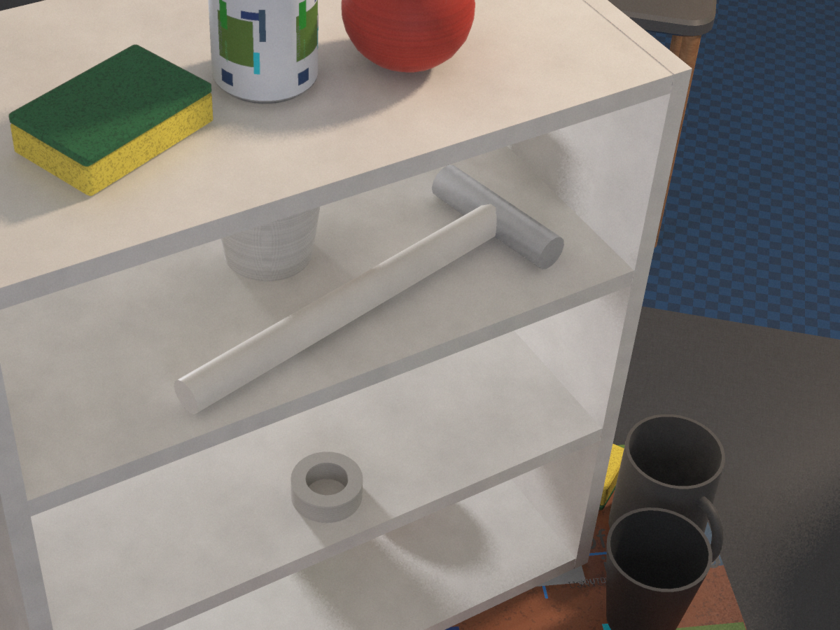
From the lens, the mug seen at [675, 463] is about 134.7 centimetres away.
From the lens, the cup seen at [655, 563] is about 127.1 centimetres away.
From the lens, point [138, 251] is about 80.8 centimetres away.
From the lens, the sponge seen at [111, 118] is about 84.1 centimetres away.
From the lens, point [365, 344] is about 99.9 centimetres away.
From the lens, point [468, 281] is about 105.1 centimetres away.
